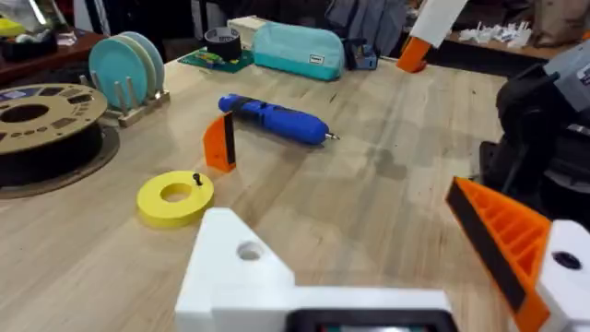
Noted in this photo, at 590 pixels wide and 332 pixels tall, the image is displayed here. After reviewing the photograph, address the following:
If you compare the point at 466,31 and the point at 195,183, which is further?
the point at 466,31

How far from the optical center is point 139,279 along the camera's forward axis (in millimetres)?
322

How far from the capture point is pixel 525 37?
1713 mm

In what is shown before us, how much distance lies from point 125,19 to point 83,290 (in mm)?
2000

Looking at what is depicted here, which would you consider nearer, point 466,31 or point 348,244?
point 348,244

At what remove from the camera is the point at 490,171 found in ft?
1.506

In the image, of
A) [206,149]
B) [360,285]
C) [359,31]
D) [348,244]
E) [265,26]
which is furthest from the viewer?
[359,31]

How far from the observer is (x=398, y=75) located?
0.815 meters

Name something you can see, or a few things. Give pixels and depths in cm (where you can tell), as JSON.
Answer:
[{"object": "plain white holder", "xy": [231, 268], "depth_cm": 12.0}, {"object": "yellow ring", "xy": [176, 195]}, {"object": "small dark screw", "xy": [195, 178], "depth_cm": 41.3}, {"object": "blue screwdriver", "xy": [277, 118], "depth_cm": 52.9}]

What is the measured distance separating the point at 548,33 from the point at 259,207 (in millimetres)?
1942

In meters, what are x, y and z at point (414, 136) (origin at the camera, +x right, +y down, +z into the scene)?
(0.209, -0.057, 0.576)

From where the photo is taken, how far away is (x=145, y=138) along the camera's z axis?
0.528 meters

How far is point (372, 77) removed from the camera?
0.795m

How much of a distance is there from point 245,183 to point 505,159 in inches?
13.41

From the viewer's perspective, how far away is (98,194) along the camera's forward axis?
1.372 ft

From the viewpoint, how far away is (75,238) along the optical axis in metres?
0.359

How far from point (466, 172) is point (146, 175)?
45.6 centimetres

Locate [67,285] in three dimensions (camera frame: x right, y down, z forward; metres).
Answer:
(-0.210, 0.108, 0.314)
